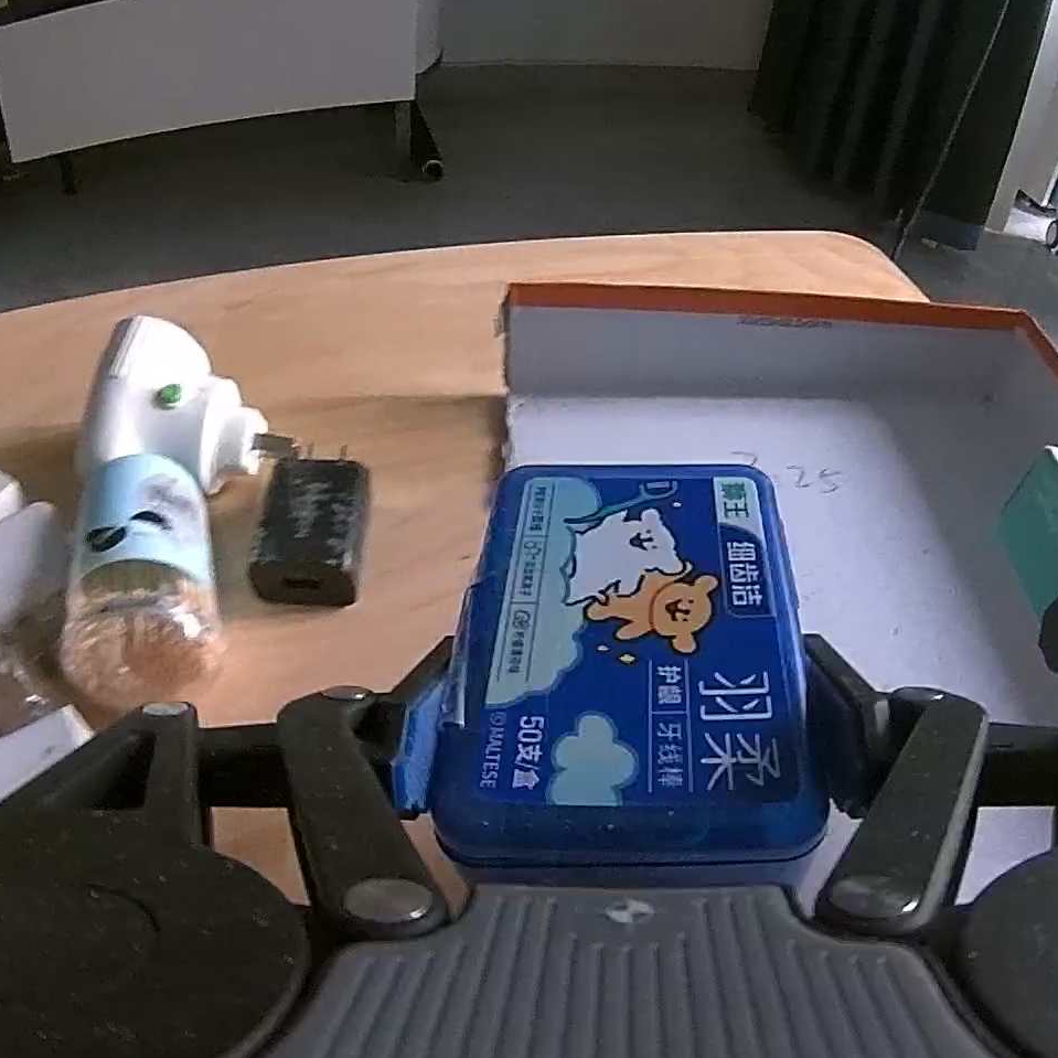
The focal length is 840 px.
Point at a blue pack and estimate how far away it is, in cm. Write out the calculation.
Position in the image: (623, 712)
Edge pixels: (450, 675), (805, 673)
Size in pixels = √((805 - 450)² + (675 - 673)²) = 355 px
Physical size ≈ 5.4 cm
Distance = focal length × physical size / size in pixels = 840 × 5.4 / 355 = 12.8 cm
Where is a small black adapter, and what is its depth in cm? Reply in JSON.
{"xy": [305, 557], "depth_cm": 22.7}
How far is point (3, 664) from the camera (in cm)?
17.7
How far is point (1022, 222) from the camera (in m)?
1.41
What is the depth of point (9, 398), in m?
0.28
